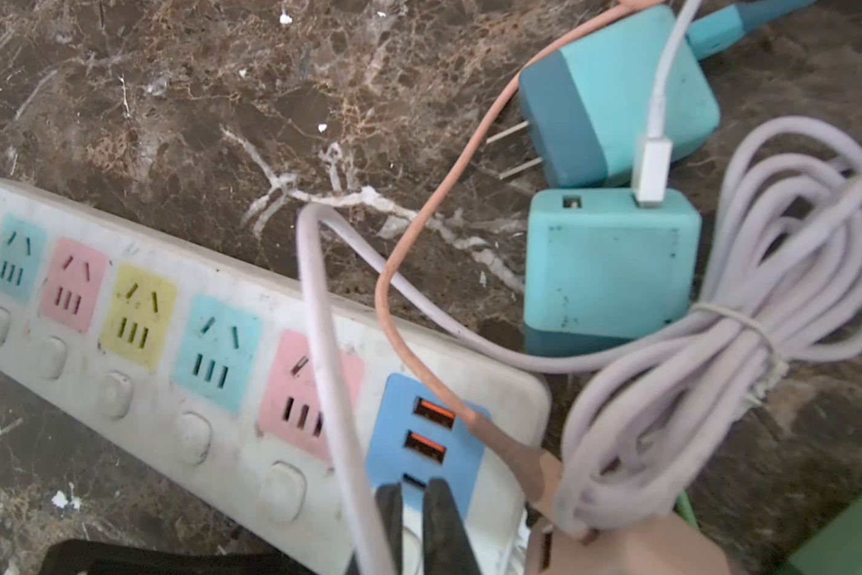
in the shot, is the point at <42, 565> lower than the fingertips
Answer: Yes
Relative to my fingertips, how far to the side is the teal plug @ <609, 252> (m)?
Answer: 0.054 m to the right
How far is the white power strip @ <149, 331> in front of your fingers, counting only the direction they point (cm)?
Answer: About 7.3 cm
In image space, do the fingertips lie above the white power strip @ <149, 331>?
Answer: No
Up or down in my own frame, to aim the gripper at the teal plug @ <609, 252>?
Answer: Up
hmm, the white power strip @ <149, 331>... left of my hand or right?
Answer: Left
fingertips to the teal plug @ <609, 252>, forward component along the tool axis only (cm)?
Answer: About 3.8 cm
